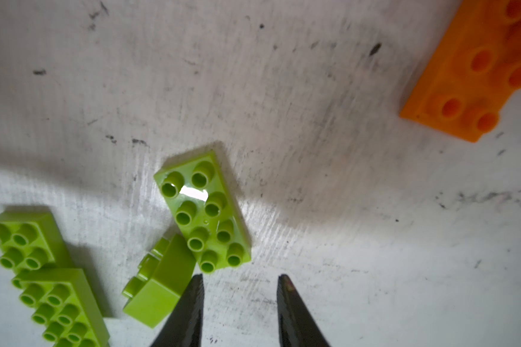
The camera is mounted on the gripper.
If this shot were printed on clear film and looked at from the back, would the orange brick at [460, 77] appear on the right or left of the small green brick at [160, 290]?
left
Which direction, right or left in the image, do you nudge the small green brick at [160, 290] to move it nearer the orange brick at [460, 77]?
right
